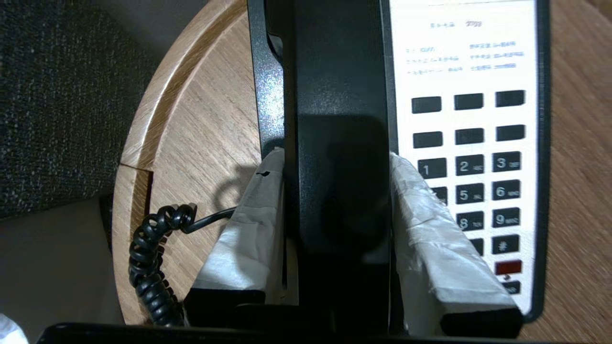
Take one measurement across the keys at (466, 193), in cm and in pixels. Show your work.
Real span ≈ 1.5 cm
Endpoints: (456, 194), (483, 192)
Span in the image = sqrt((483 - 456)^2 + (194 - 192)^2) = 27 px
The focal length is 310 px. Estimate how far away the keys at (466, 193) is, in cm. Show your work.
Depth = focal length * real span / span in the image = 310 * 1.5 / 27 = 17.2 cm
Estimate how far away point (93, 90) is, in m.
0.38
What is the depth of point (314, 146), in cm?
9.4
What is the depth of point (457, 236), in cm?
7.3
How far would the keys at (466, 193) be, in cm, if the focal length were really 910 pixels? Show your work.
Depth = focal length * real span / span in the image = 910 * 1.5 / 27 = 50.6 cm
